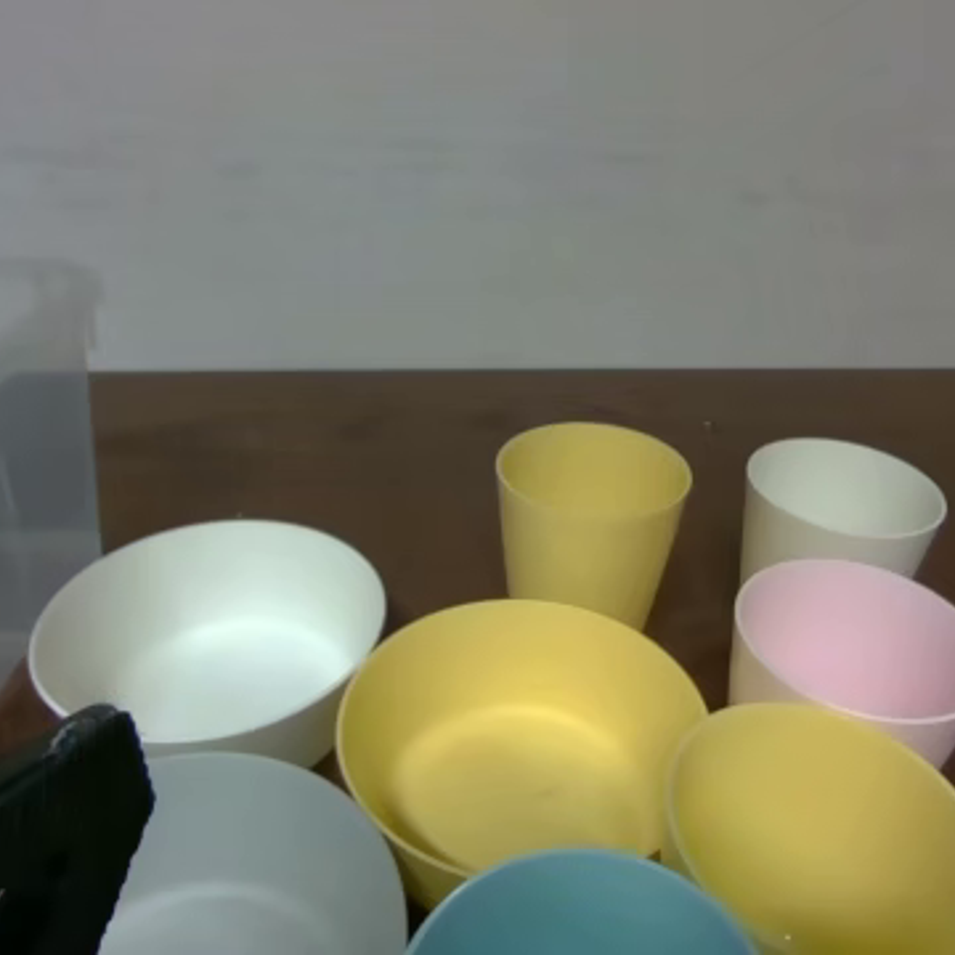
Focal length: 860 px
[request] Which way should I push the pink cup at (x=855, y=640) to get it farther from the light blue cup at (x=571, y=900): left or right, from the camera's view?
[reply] Right.
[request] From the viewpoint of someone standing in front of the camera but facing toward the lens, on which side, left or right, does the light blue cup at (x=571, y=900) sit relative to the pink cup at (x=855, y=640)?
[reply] Right.
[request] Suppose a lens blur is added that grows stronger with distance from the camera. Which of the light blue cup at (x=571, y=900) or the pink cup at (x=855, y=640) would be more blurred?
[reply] The pink cup.
